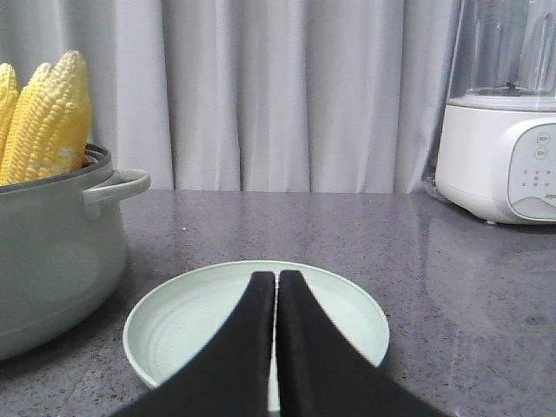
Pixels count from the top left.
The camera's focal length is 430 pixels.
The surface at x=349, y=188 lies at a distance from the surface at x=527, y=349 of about 48 cm.
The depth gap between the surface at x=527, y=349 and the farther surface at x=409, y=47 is 39 cm.
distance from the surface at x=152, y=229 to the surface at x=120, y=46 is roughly 34 cm
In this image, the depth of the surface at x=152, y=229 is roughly 60 cm.
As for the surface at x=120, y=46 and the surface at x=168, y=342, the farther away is the surface at x=120, y=46.
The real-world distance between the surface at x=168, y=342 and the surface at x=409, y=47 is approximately 63 cm.
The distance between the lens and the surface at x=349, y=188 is 80 cm.
